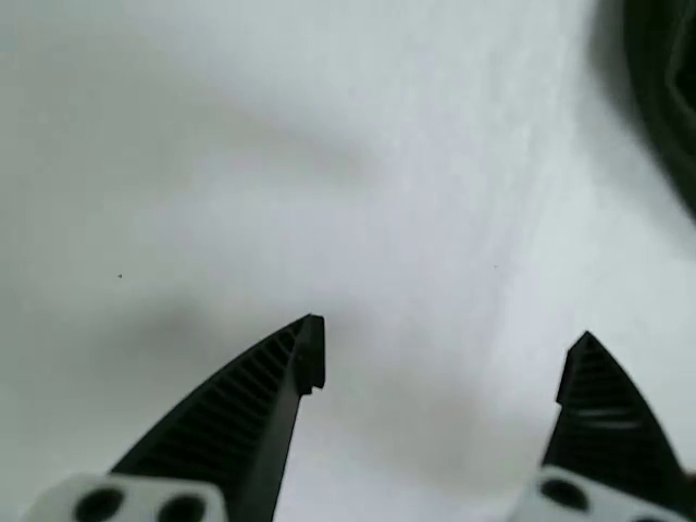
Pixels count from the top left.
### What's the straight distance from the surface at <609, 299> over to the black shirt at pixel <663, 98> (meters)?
0.074 metres

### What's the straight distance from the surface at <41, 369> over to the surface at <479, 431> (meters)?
0.183 metres

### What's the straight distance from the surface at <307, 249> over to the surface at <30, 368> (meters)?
0.124 metres

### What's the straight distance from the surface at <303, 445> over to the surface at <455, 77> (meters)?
0.160 metres

